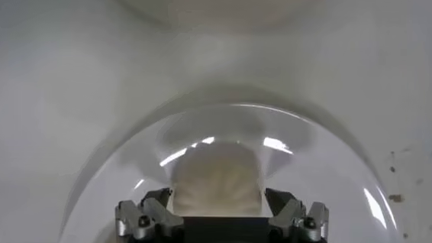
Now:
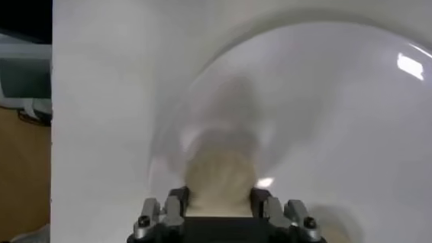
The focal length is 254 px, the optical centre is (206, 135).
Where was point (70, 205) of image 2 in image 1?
out of view
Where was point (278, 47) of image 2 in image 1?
[179, 130]
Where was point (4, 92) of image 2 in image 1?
out of view
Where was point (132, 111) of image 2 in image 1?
[40, 206]
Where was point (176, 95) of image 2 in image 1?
[87, 183]
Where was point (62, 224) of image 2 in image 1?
out of view
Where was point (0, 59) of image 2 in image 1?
out of view
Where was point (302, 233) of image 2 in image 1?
on the gripper
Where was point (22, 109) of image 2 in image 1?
out of view
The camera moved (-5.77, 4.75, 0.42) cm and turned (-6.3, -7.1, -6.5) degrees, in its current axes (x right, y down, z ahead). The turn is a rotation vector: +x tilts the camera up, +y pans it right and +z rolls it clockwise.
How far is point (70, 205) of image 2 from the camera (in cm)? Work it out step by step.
In image 1: out of view, so can't triangulate
Depth ~ 26.8 cm
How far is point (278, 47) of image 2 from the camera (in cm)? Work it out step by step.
In image 1: (179, 130)
Lens distortion: small
Without the rotation = (179, 130) rotated by (6.3, 7.1, 6.5) degrees = (213, 101)
Shift in x = 213 - 278 = -65 px
Pixels from centre = 213 - 206 = 7 px
Depth = (focal length * move right - pixels from centre * move ahead) / shift = (254 * (-5.77) - 7 * 0.42) / (-65) = (-1465.58 - 2.94) / (-65) = -1468.52 / (-65) = 22.6 cm
